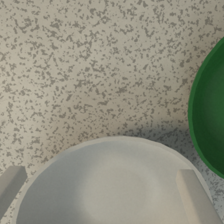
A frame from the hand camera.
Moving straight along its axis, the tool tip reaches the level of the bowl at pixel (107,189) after 5cm.
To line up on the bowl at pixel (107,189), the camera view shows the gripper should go down.
